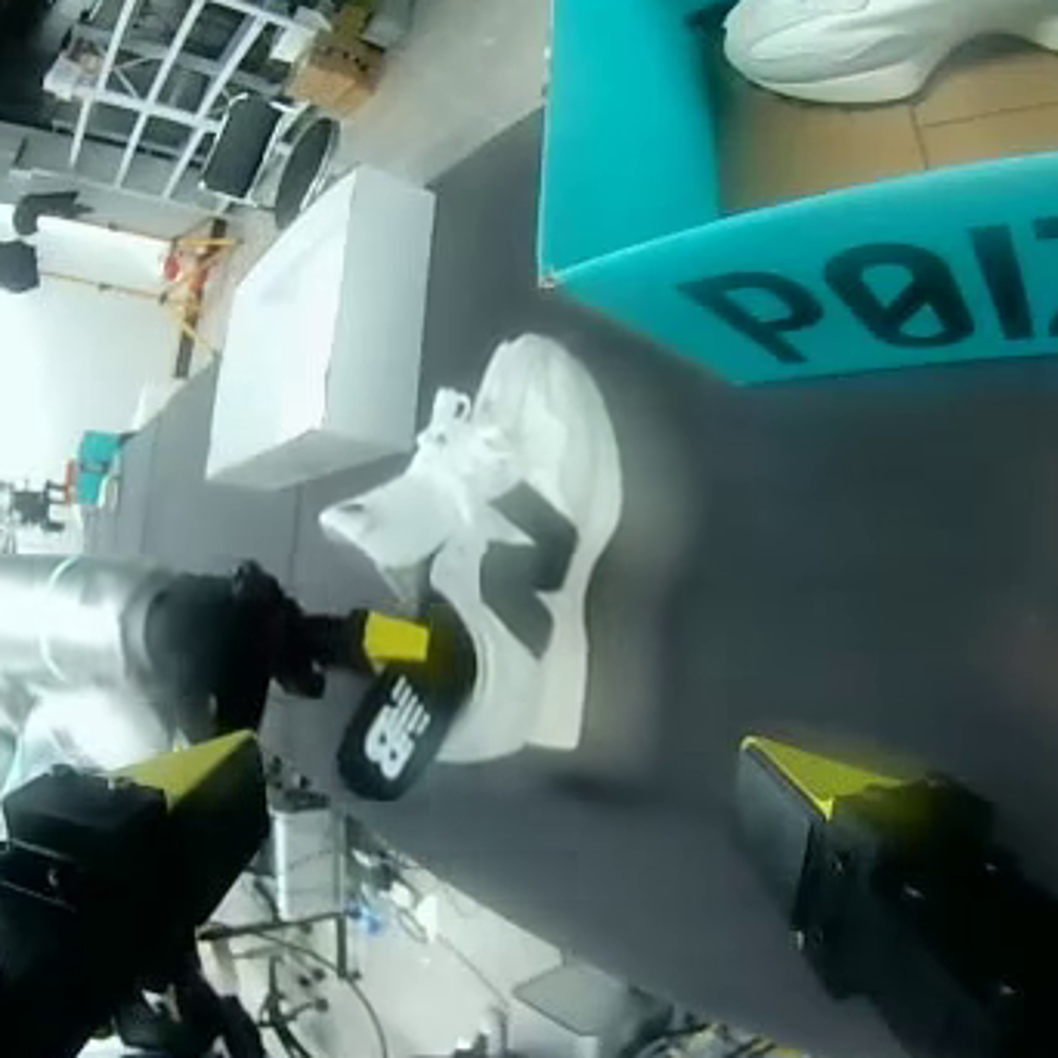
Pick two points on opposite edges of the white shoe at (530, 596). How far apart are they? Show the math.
Real span ≈ 21.2 cm
Edges: (437, 410), (583, 700)
Span in the image = sqrt((583 - 437)^2 + (700 - 410)^2) = 325 px
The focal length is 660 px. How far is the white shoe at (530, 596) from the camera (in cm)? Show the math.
Distance = focal length * real span / span in the image = 660 * 21.2 / 325 = 43.1 cm
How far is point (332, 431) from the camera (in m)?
0.57
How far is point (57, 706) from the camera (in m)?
0.39
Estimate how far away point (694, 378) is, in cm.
38.4
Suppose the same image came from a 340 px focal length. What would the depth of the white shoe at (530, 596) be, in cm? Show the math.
Distance = focal length * real span / span in the image = 340 * 21.2 / 325 = 22.2 cm
